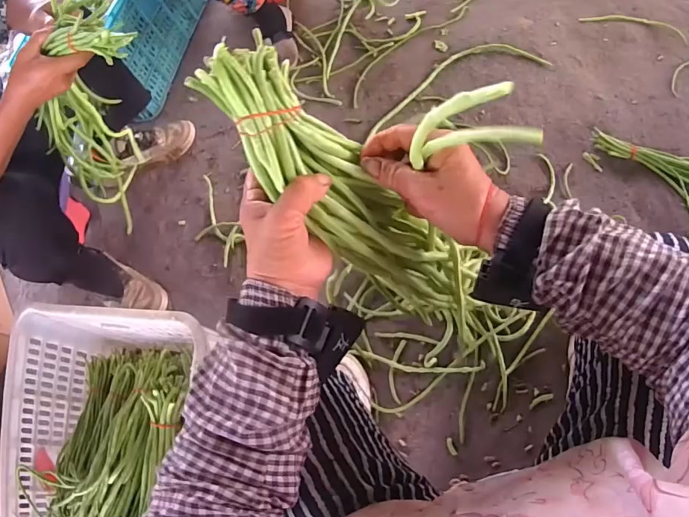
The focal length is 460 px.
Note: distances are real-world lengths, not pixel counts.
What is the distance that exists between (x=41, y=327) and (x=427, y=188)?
695 millimetres

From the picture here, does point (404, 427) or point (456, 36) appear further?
point (456, 36)

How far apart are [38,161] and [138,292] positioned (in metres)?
0.370

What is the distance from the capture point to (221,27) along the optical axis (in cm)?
113.4

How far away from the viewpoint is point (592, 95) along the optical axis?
79.6 cm

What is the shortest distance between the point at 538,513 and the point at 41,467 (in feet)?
2.534

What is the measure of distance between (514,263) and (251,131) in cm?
21.0

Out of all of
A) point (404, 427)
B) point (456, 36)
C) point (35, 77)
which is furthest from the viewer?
point (456, 36)

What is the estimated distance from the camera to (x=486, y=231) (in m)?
0.322

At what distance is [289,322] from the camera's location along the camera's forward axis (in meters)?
0.324

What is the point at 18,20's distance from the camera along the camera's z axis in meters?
0.590

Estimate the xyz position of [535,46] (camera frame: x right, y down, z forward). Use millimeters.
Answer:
(417, -442, 850)

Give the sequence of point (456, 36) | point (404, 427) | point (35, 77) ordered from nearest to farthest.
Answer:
point (35, 77) < point (404, 427) < point (456, 36)

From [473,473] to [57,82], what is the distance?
83.9cm

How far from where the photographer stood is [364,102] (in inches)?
37.08

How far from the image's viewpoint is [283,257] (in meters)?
0.324

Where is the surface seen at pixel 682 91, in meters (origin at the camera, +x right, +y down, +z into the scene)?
(0.721, -0.323, 0.727)

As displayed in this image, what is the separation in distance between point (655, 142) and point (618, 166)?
0.355ft

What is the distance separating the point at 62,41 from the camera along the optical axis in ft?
1.478

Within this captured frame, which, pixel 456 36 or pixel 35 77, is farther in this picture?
pixel 456 36

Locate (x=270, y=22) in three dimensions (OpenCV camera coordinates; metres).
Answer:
(-0.183, -0.576, 1.014)

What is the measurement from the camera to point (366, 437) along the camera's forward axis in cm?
40.6
